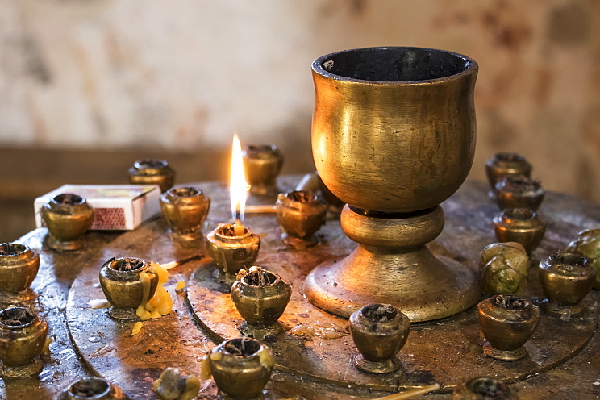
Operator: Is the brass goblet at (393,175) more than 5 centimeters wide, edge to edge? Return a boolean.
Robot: True
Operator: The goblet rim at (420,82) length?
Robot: ~7.5 centimeters
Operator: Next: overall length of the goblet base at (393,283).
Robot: ~8.4 centimeters
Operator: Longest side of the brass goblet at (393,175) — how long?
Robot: ~11.9 centimeters
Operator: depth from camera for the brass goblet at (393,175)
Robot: ~60.7 centimeters
